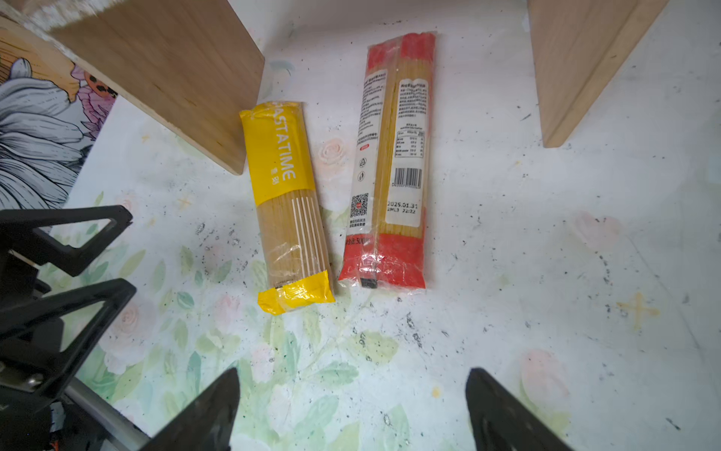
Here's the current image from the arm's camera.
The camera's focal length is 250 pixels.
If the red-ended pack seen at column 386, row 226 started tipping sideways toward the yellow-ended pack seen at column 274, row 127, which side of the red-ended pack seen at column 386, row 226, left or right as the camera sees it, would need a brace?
left
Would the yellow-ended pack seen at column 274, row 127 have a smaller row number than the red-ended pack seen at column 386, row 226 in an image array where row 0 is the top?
yes
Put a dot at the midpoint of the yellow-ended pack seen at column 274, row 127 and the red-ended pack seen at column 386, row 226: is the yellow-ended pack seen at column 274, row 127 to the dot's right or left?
left
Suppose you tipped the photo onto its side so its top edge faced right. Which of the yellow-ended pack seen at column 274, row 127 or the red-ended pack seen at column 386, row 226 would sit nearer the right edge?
the yellow-ended pack
